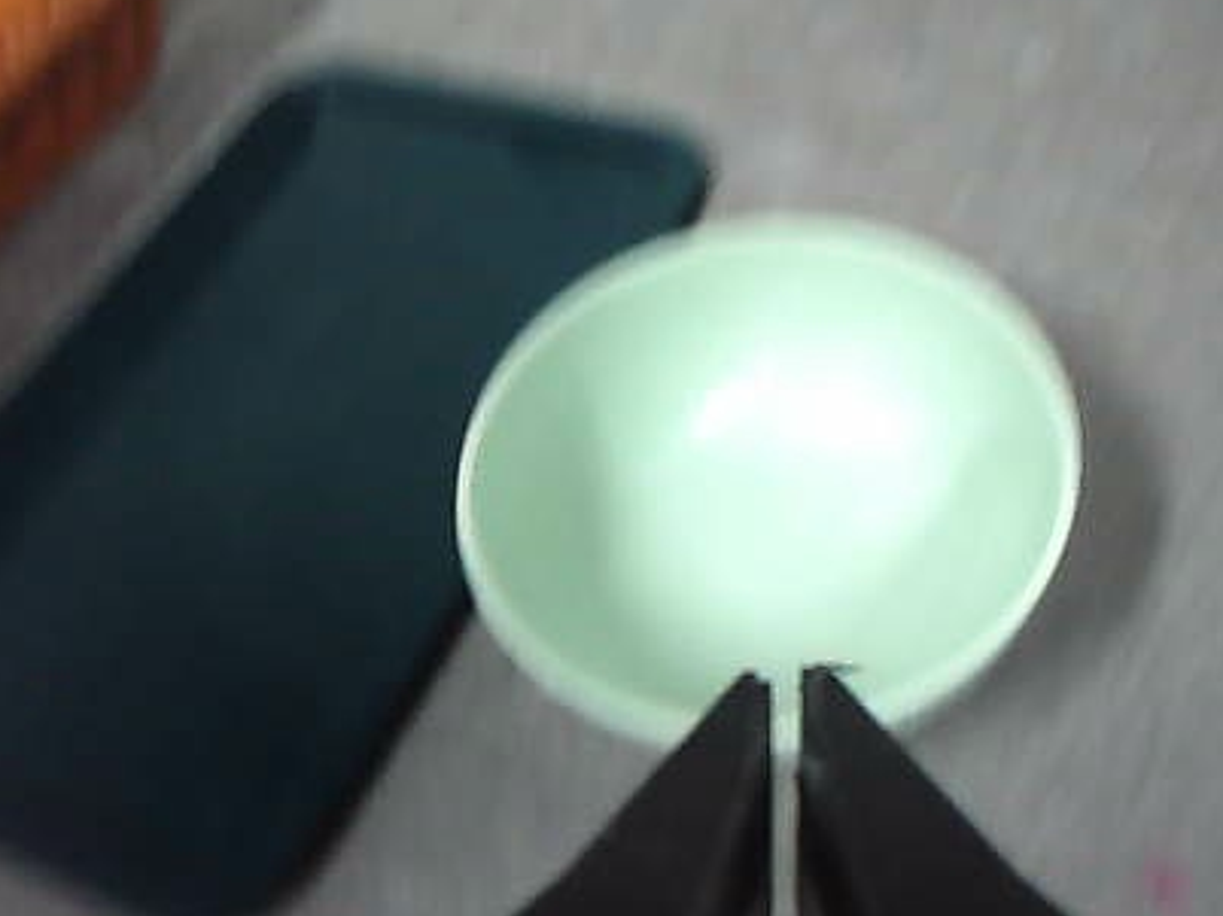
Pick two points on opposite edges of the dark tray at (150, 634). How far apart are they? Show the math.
True size ≈ 25.6 cm
Edge pixels: (2, 843), (448, 89)
Size in pixels = √((448 - 2)² + (843 - 89)²) = 876 px
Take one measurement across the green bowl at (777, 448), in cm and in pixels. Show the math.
True size ≈ 13.8 cm
Edge pixels: (460, 480), (1078, 480)
Size in pixels = 1078 - 460 = 618 px
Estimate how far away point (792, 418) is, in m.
0.375
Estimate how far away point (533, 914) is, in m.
0.083
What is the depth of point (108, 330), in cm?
41.2
